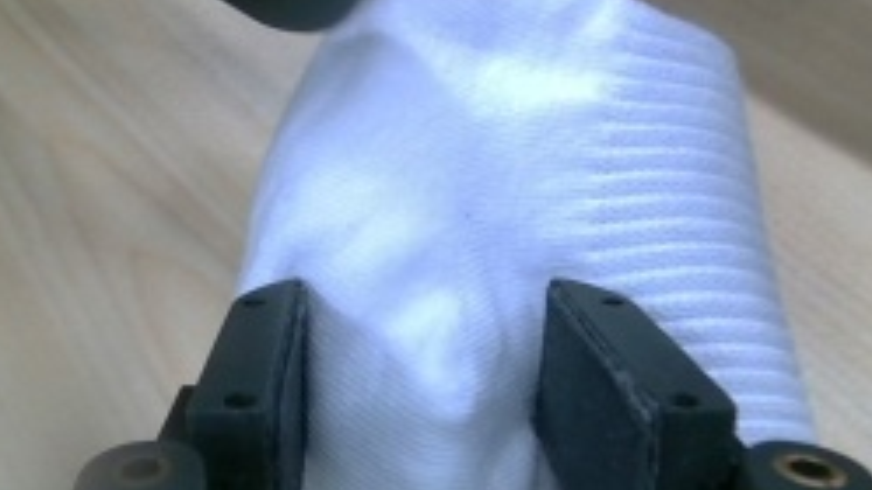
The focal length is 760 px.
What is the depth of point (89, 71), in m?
0.179
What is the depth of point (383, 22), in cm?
9.2
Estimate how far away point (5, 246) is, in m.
0.162
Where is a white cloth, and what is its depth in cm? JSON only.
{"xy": [513, 152], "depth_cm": 9.1}
